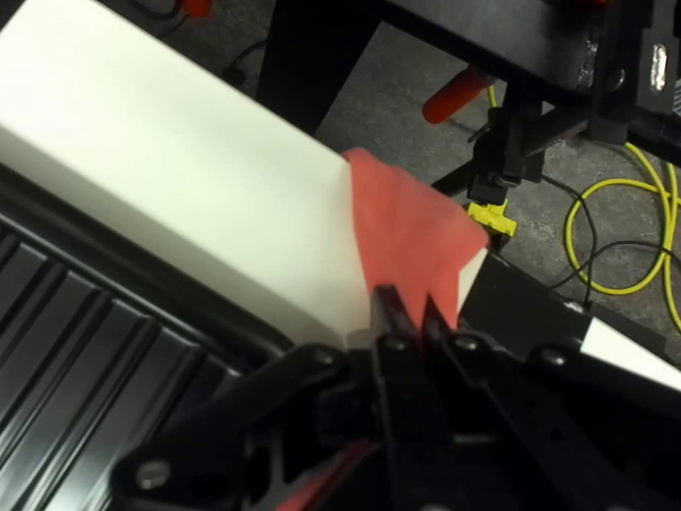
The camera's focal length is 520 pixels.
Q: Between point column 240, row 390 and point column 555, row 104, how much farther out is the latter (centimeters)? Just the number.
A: 15.9
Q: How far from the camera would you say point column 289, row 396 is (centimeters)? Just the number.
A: 10.5
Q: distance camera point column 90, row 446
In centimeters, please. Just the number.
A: 16.1
